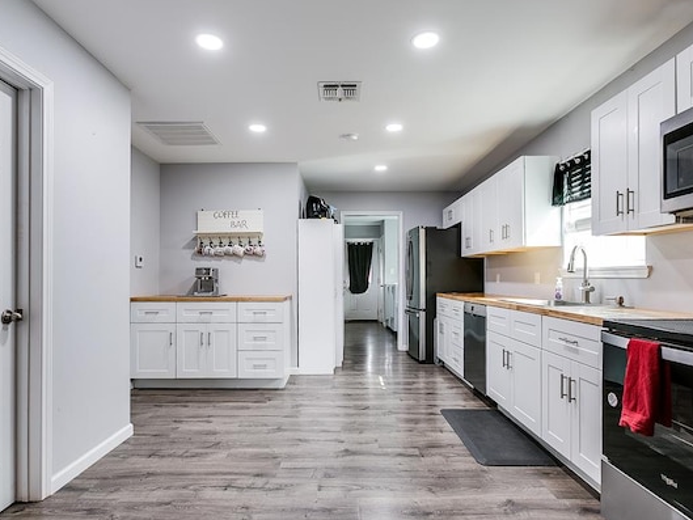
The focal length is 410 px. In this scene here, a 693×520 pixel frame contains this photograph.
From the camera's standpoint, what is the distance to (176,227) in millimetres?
4564

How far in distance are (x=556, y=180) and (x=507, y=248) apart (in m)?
0.70

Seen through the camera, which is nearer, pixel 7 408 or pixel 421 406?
pixel 7 408

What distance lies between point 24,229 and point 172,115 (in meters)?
1.68

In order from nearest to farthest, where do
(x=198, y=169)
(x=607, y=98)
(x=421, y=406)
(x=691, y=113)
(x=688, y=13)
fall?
(x=691, y=113) → (x=688, y=13) → (x=607, y=98) → (x=421, y=406) → (x=198, y=169)

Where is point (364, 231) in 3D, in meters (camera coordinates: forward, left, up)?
(10.02, -0.44, 0.70)

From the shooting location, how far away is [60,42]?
6.92 ft

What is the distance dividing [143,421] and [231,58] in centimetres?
264

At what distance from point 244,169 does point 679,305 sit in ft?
13.1

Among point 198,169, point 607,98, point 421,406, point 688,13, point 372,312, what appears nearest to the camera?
point 688,13

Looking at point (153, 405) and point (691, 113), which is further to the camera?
point (153, 405)

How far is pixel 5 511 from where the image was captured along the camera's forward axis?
1.84 metres

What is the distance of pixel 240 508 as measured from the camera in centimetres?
189

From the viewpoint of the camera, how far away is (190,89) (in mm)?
2817

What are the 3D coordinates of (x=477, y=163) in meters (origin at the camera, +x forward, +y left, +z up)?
(4.74, -1.50, 1.11)

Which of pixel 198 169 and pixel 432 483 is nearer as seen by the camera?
pixel 432 483

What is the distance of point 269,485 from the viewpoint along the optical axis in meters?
2.10

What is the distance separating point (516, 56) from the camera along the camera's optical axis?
2.44 metres

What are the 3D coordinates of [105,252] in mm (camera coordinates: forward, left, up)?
(2439, 1458, 47)

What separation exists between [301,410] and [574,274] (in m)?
2.40

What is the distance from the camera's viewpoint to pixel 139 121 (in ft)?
11.0

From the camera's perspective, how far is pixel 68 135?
2148 millimetres

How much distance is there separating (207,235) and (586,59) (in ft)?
12.3
